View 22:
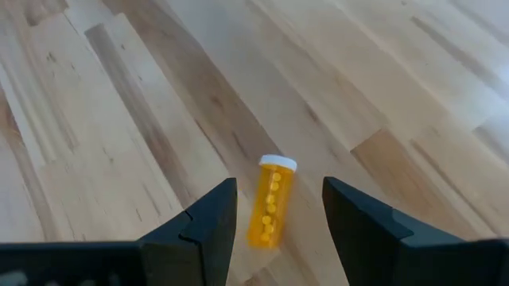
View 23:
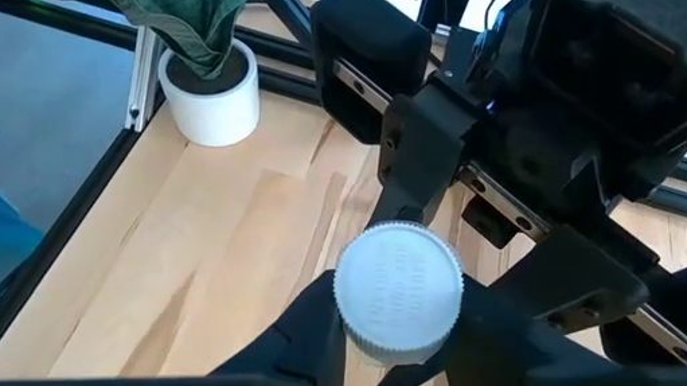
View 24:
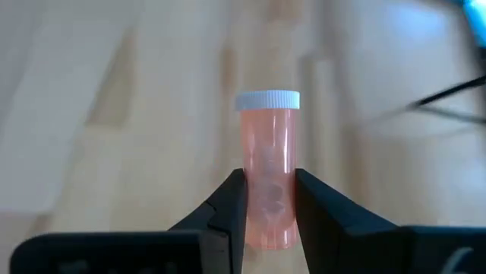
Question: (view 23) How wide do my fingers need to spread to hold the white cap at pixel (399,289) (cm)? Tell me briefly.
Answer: The breadth of the white cap at pixel (399,289) is about 2.5 cm.

